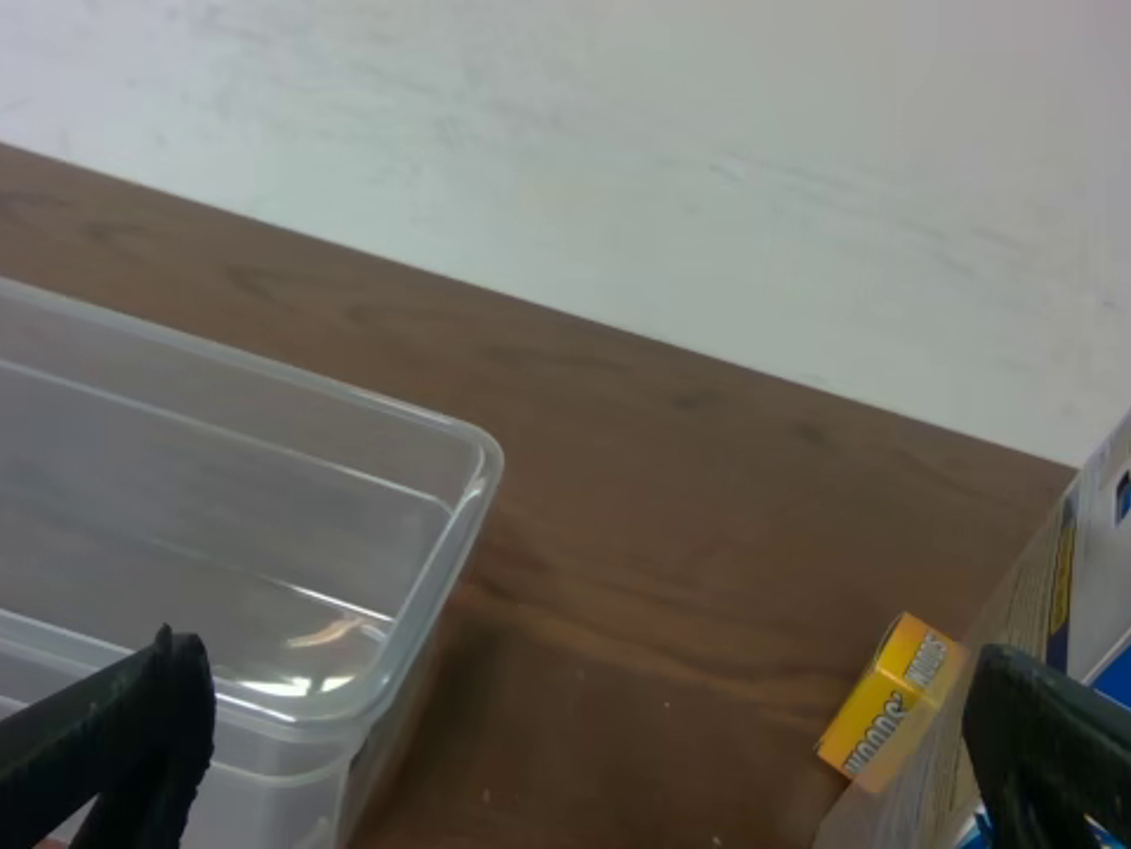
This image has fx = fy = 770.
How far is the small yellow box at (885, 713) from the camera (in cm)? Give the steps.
Physical span ≈ 6.9 cm
Edge pixels: (845, 777), (938, 629)
Span in pixels = √((938 - 845)² + (777 - 629)²) = 175 px
Depth = focal length · physical span / span in pixels = 770 · 6.9 / 175 = 30.4 cm
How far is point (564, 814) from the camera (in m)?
0.264
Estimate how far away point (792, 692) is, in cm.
33.6
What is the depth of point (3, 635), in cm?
19.7
